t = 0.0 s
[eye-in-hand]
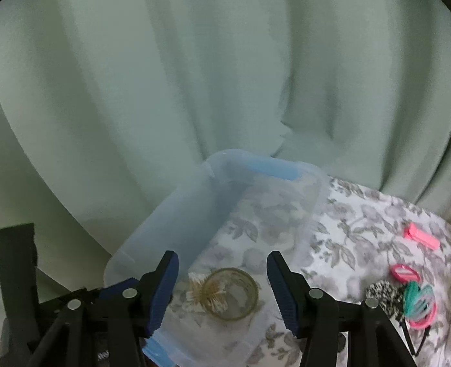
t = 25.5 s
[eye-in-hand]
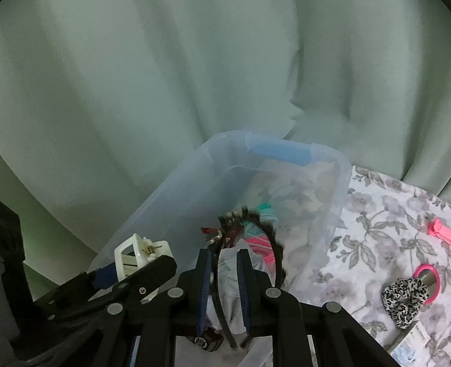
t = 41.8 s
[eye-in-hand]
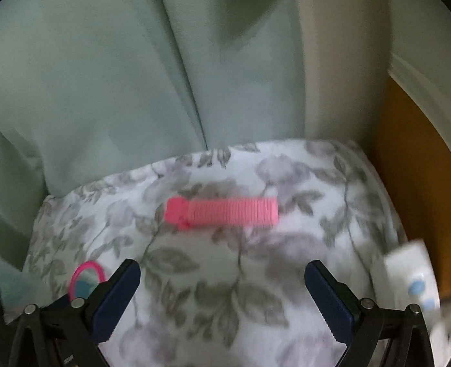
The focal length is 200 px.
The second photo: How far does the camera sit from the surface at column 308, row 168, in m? Its depth is about 0.251 m.
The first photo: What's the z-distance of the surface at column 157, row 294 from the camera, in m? 0.075 m.
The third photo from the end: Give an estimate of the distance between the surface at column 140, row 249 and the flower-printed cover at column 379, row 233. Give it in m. Straight line: 0.460 m.
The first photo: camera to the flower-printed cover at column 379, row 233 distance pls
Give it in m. I'd estimate 0.324 m.
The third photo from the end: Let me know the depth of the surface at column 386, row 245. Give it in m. Estimated at 0.298 m.
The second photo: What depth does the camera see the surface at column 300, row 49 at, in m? Roughly 0.293 m.
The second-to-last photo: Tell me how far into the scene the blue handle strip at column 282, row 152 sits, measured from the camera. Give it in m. It's roughly 0.264 m from the lens.
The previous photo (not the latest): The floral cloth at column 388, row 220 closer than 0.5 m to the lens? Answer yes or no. Yes
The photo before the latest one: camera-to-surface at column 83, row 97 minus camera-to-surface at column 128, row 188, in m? Looks like -0.099 m.
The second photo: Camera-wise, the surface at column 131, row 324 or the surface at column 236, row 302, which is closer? Going with the surface at column 131, row 324.
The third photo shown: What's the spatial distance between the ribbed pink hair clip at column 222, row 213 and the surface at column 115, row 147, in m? Looks like 0.189 m.
